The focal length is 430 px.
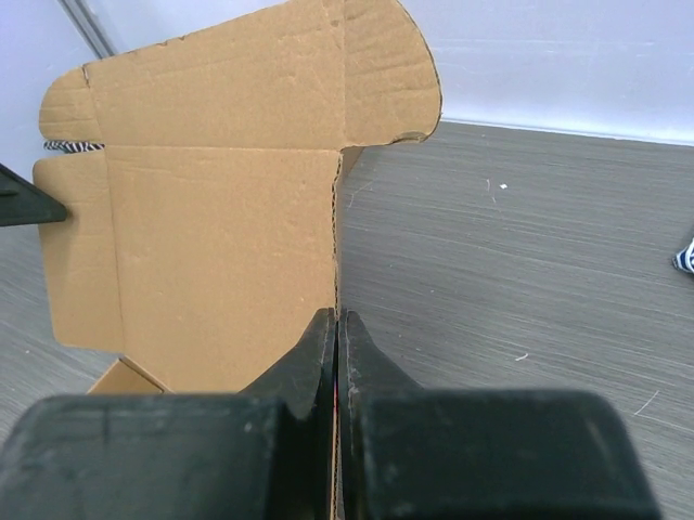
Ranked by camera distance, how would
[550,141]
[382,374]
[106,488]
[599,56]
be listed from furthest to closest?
[550,141], [599,56], [382,374], [106,488]

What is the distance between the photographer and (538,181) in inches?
18.79

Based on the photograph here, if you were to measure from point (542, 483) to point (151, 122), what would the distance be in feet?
0.914

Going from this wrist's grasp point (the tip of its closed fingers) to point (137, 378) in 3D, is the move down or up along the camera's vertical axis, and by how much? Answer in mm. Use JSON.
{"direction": "down", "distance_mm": 82}

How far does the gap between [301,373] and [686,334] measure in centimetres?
38.8

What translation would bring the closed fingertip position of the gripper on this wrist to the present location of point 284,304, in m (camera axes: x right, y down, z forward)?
(-0.026, 0.002, 0.062)

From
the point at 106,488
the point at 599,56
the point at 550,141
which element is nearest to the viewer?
the point at 106,488

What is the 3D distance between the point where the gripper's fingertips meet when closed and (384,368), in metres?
0.060

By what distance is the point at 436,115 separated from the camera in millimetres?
134

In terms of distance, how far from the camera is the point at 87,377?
442mm

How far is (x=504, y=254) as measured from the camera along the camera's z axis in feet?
1.404

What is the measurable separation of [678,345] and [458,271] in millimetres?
187

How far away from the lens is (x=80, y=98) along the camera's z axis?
0.987ft

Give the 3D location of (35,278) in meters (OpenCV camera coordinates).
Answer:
(-0.403, 0.018, 0.555)

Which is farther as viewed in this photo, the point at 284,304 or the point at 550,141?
the point at 550,141

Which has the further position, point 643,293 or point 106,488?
point 643,293

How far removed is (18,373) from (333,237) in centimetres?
47.0

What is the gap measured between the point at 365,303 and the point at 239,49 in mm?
281

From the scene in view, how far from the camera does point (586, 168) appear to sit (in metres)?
0.473

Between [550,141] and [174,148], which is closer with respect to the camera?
[174,148]

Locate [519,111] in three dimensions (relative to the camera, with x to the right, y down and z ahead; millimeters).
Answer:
(228, -197, 540)

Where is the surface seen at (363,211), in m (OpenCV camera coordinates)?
(0.027, -0.063, 0.504)

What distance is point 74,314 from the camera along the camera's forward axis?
35.5cm

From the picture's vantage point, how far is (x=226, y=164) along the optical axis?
21.8cm

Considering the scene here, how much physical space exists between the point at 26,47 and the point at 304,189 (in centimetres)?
78.2

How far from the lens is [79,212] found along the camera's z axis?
33.0cm

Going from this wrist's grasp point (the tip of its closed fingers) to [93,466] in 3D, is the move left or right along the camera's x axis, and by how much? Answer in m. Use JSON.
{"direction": "left", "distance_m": 0.016}
